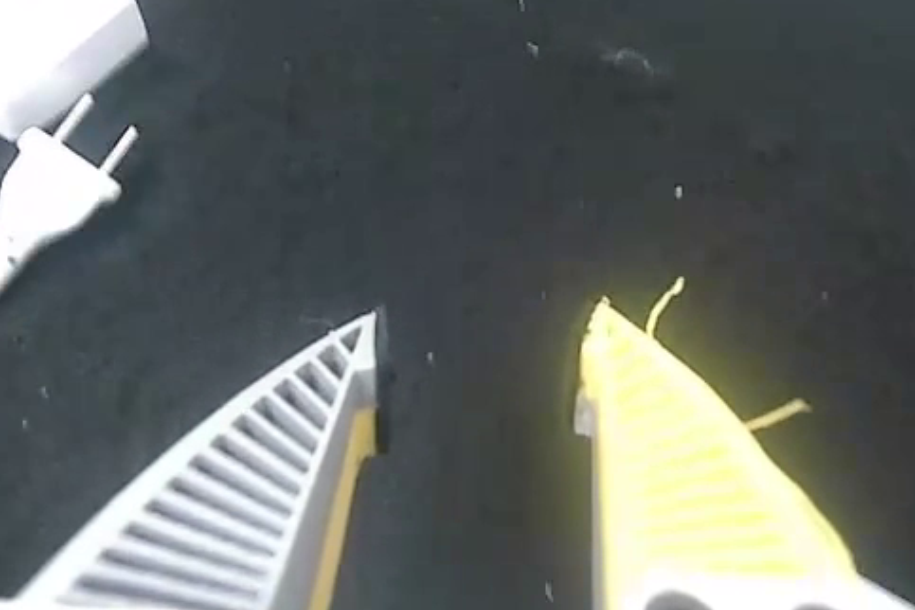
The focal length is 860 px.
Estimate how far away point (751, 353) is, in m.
0.205
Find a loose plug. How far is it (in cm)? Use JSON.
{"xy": [40, 203], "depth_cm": 19.7}
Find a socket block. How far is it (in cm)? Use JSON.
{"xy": [36, 38], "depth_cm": 21.9}
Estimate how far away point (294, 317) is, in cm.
20.0
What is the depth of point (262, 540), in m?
0.088
